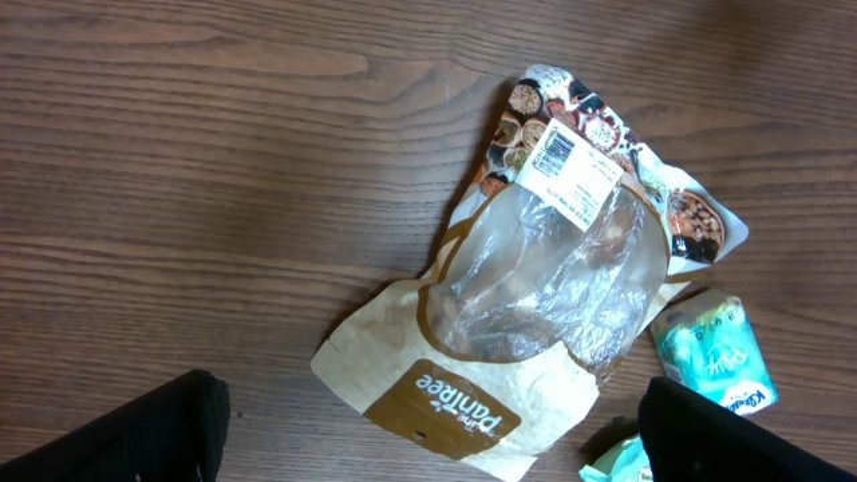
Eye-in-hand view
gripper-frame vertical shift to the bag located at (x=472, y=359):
down by 3.1 in
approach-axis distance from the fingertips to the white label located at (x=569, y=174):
5.5 in
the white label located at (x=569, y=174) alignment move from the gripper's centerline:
right by 2.7 in and up by 0.3 in
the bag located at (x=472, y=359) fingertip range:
5.1 in
